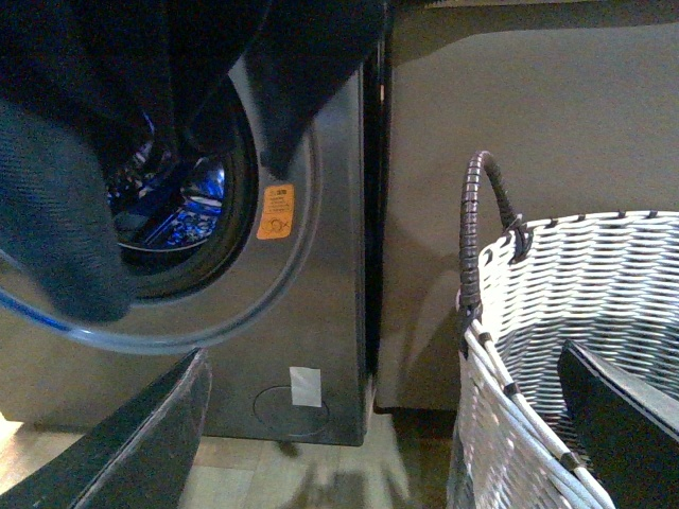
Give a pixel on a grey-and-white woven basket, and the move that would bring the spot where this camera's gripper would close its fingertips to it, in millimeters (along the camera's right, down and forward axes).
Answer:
(593, 308), offset (268, 30, 356)

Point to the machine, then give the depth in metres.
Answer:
[329,266], 0.480 metres

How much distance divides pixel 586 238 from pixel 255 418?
515mm

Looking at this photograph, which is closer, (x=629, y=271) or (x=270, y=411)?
(x=629, y=271)

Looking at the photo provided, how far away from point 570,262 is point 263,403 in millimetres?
451

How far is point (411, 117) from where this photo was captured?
40.5 cm

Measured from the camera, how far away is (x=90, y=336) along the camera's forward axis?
0.59 m

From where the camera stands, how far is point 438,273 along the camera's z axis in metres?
0.49

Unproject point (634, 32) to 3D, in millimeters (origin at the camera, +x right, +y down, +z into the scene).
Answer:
(245, -189, 348)

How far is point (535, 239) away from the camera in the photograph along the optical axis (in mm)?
386

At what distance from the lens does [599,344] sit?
1.579 feet

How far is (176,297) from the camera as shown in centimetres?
54.0

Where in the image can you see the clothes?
(64,179)

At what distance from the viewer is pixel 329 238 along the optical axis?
1.516 feet

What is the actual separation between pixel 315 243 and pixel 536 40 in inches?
11.05

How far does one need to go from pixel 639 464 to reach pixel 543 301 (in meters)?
0.40

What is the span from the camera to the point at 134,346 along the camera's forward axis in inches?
23.23

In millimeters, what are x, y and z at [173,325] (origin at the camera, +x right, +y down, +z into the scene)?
(-221, 87, 560)

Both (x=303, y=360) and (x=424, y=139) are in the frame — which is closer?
(x=424, y=139)

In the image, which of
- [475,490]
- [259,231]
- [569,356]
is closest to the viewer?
[569,356]

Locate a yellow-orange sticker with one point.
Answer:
(276, 211)
